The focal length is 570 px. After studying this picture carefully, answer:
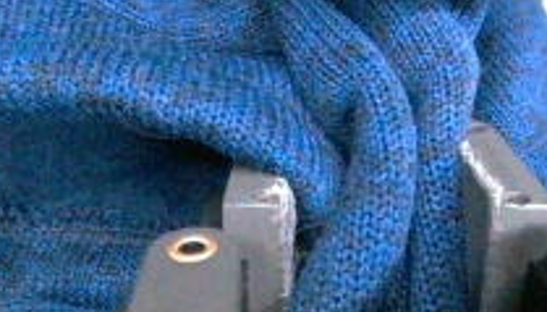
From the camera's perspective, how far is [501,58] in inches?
4.33

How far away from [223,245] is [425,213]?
0.03 m

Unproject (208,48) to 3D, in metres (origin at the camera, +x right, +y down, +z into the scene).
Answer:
(-0.010, -0.018, 0.093)

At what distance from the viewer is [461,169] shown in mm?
86

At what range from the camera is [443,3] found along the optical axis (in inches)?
3.60

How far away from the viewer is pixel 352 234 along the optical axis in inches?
3.16

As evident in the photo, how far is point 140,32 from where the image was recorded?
3.63 inches

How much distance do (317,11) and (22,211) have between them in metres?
0.06

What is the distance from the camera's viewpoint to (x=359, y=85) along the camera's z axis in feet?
0.28

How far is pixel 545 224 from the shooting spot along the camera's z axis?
72 mm

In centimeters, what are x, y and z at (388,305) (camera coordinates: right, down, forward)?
(1.7, 2.2, 8.4)

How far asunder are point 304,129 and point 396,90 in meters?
0.01

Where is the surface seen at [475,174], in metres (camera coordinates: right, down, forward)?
(0.029, 0.003, 0.081)

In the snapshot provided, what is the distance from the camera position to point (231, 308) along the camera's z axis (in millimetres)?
63

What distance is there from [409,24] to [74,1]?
0.06 meters

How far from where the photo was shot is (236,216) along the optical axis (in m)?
0.08

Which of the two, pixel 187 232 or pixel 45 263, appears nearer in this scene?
pixel 187 232

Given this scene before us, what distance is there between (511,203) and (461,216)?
0.038ft

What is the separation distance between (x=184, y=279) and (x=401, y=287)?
1.36 inches
